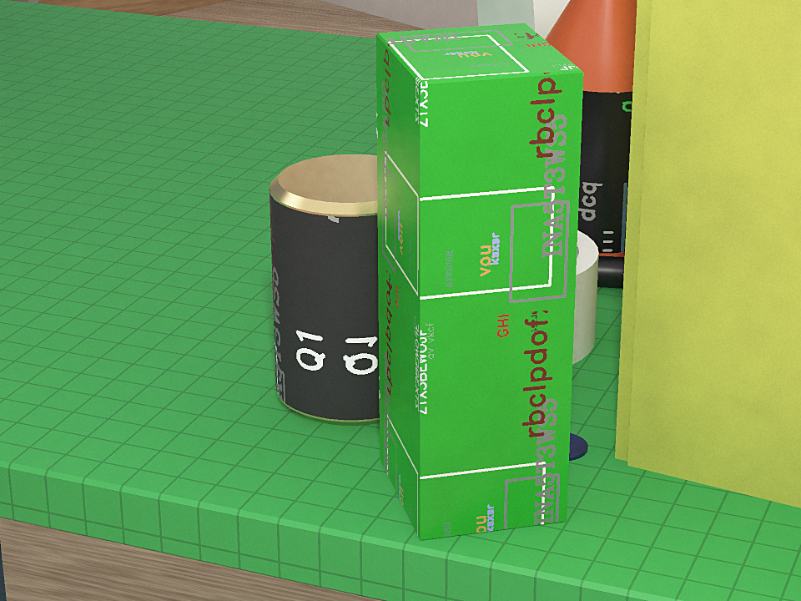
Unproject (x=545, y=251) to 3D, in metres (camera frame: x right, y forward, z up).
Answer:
(0.056, 0.713, 0.019)

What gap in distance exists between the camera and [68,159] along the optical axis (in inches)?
47.09

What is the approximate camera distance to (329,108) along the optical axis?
1.294 meters

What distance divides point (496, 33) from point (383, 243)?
0.099m

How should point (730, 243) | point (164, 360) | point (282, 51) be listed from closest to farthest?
point (730, 243), point (164, 360), point (282, 51)

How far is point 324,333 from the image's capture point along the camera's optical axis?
2.709 ft

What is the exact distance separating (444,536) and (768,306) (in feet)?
0.536

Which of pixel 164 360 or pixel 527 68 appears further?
pixel 164 360

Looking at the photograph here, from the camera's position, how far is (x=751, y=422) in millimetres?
773

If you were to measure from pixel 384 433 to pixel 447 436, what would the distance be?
2.79 inches

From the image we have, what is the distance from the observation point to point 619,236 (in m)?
0.998

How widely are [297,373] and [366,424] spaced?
0.131 ft

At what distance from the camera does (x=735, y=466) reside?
784mm

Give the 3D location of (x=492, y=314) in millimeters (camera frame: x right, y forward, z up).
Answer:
(36, 718, -5)

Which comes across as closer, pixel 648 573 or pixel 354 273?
pixel 648 573

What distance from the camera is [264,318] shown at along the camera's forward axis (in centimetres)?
95.9

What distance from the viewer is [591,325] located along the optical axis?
0.914 meters

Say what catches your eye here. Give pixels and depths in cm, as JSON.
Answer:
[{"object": "box", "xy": [476, 274], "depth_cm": 71.0}]
